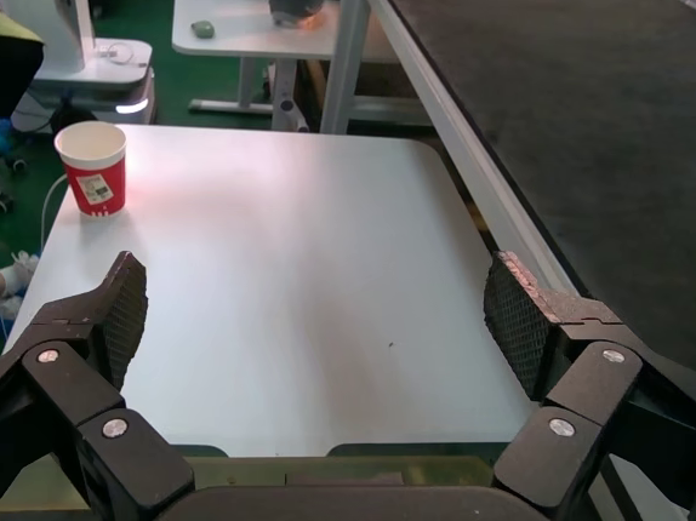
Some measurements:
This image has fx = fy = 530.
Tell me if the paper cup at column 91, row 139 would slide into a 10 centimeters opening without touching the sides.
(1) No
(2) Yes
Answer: (2) Yes
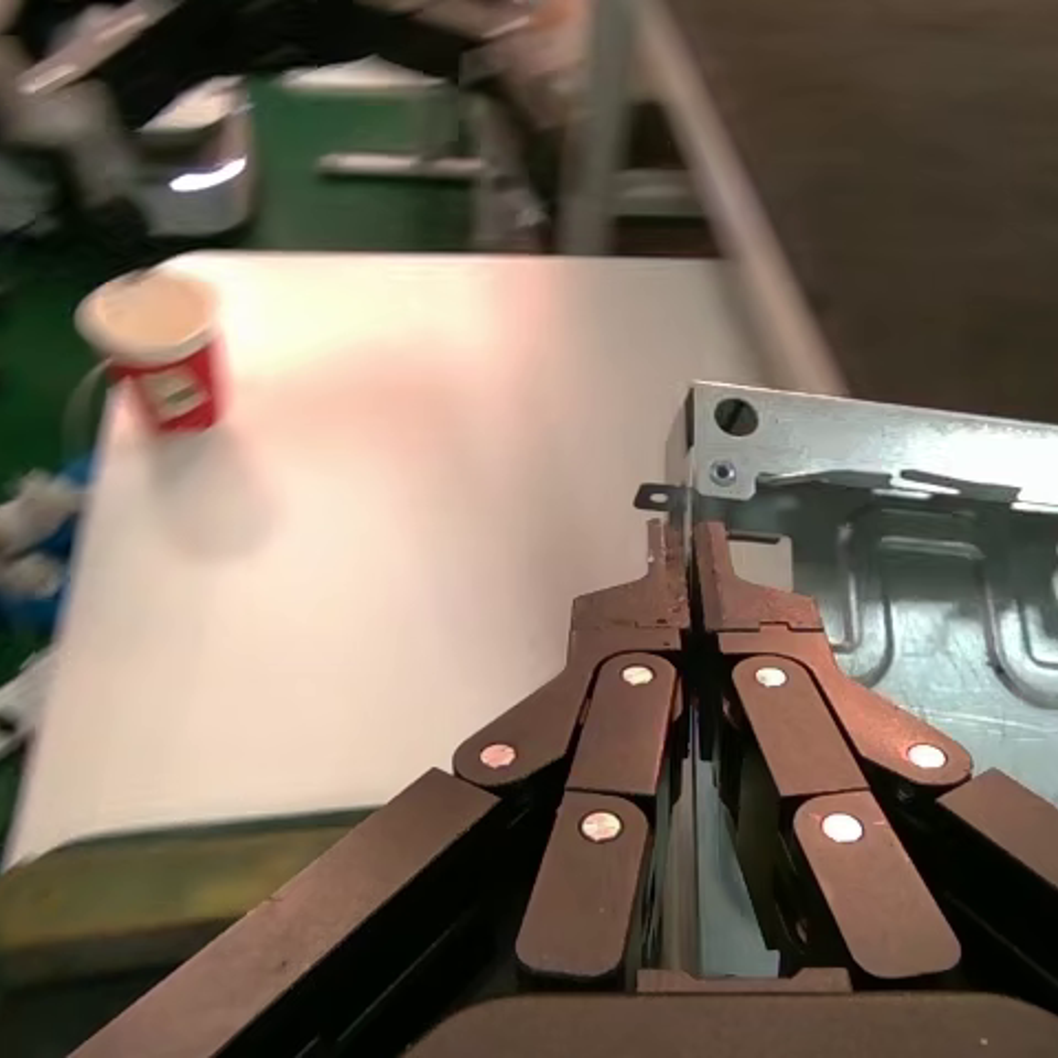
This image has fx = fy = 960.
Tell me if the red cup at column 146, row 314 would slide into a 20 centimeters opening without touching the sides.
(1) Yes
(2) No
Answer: (1) Yes
